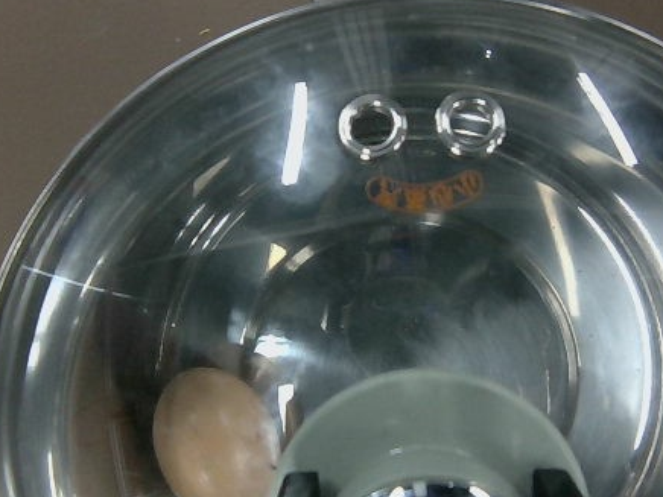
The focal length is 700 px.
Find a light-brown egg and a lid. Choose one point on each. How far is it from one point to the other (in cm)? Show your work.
Light-brown egg: pixel (213, 433), depth ≈ 23.9 cm
Lid: pixel (619, 266), depth ≈ 23.0 cm
Gap in the image plane ≈ 14.7 cm
Depth gap = 23.9 − 23.0 = 0.9 cm
Straight-line distance = √(gap in the image plane² + depth gap²) = √(14.7² + 0.9²) = 14.7 cm
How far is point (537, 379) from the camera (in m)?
0.258
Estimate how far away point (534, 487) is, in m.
0.141
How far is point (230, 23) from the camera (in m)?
0.308
